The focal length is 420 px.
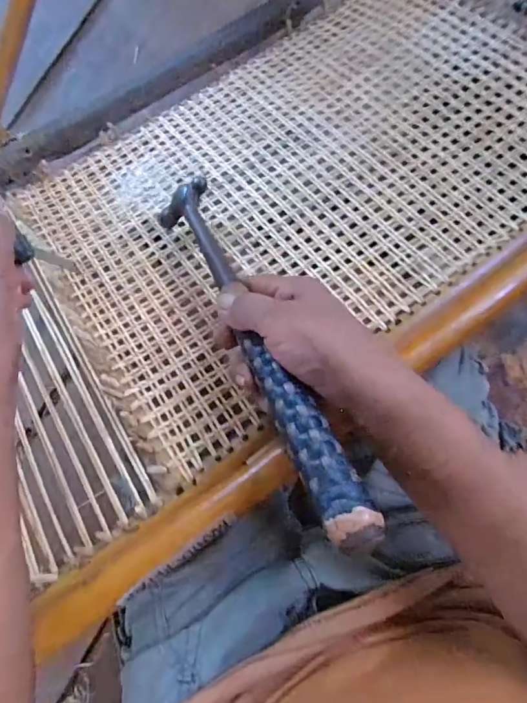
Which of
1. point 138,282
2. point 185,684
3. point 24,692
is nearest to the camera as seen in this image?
point 24,692

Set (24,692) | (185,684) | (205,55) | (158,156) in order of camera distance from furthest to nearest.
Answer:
1. (205,55)
2. (158,156)
3. (185,684)
4. (24,692)

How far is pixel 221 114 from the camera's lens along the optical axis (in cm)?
45.0

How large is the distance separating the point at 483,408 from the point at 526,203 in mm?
174

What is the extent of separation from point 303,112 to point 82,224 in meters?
0.247

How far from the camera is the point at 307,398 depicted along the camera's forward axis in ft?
0.792

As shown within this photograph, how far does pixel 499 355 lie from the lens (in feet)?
1.486

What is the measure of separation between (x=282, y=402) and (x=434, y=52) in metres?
0.409

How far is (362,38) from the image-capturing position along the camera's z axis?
0.455m

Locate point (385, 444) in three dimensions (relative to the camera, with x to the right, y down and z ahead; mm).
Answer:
(68, 51, 233)

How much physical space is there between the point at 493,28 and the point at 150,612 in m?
0.595

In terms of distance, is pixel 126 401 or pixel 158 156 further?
pixel 158 156

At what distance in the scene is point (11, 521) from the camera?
9.36 inches

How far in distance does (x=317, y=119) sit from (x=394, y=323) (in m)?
0.236

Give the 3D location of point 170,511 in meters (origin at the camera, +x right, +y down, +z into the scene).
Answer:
(-0.062, 0.108, 0.284)

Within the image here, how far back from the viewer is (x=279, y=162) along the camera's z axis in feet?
1.329

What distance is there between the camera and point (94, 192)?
430 mm

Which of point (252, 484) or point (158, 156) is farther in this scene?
point (158, 156)

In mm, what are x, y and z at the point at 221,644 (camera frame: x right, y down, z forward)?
(-28, 195, 281)

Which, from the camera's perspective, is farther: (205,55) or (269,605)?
(205,55)

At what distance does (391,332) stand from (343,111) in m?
0.246

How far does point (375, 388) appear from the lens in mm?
221

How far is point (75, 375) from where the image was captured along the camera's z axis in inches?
13.25
